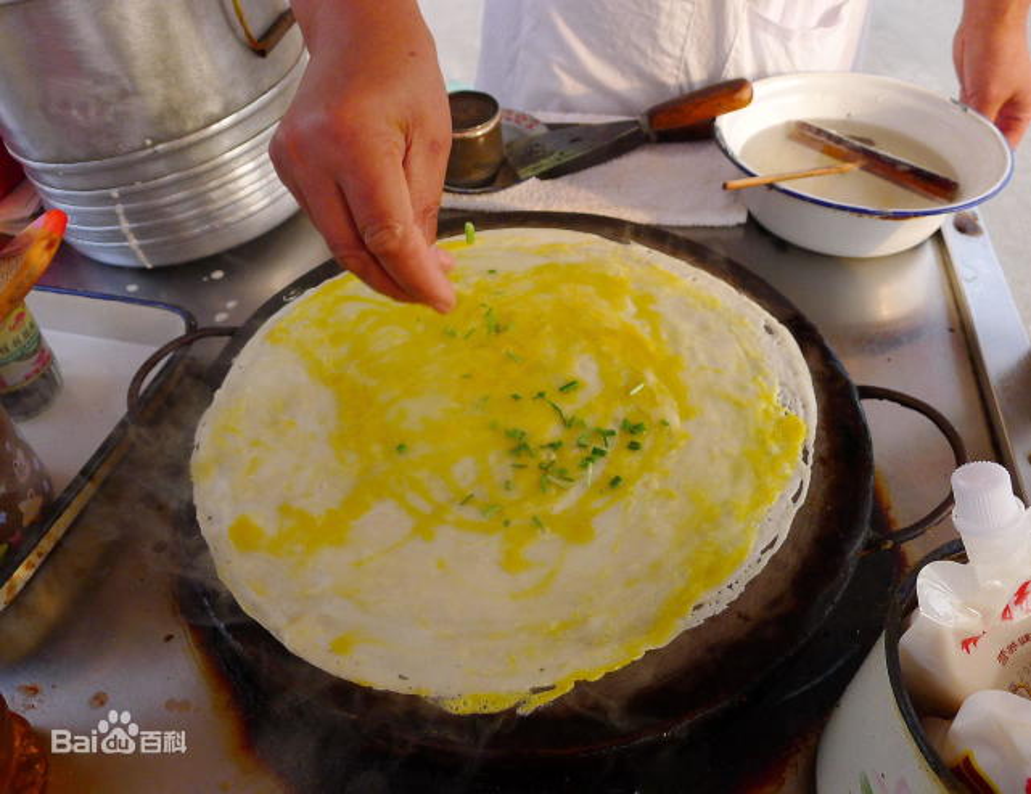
Between the white cloth towel located at (629, 187) and the round cast iron griddle located at (661, 671), which is further from where the shot was taken?
a: the round cast iron griddle
b: the white cloth towel
b
Is the knife with wooden handle located at (628, 134) nearer to the camera than the cooked crepe located at (502, 466), or the other way round?
a: the cooked crepe
b: the knife with wooden handle
a
Length of the white enamel bowl located at (883, 111)?
a: 51.7 centimeters
b: 23.5 centimeters
b
